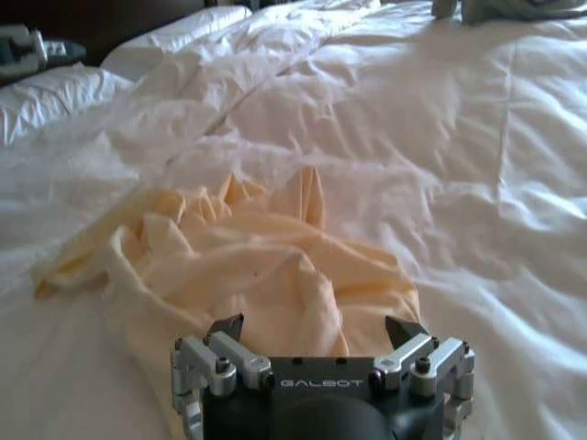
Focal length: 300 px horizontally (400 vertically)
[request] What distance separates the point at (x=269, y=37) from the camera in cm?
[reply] 105.7 cm
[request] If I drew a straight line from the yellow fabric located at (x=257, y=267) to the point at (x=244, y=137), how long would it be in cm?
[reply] 45.1 cm
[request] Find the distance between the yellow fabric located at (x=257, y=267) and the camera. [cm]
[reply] 30.7 cm
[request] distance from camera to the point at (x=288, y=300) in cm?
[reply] 28.5 cm
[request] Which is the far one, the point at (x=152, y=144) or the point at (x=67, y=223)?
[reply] The point at (x=152, y=144)
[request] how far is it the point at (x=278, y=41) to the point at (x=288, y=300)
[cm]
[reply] 92.1 cm
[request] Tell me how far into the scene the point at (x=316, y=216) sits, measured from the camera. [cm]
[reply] 41.3 cm
